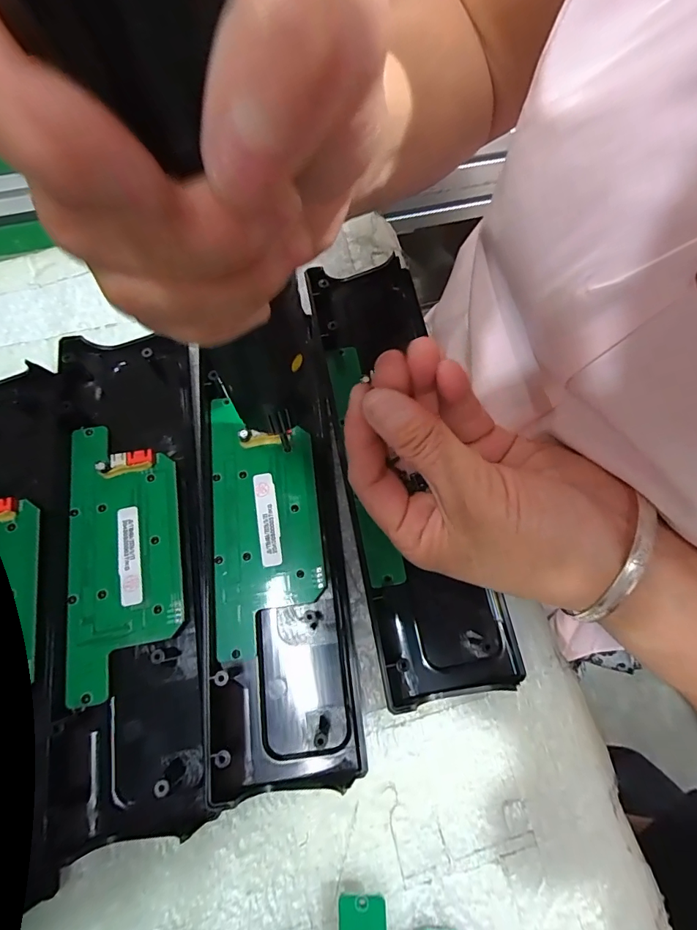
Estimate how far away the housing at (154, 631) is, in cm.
22.5
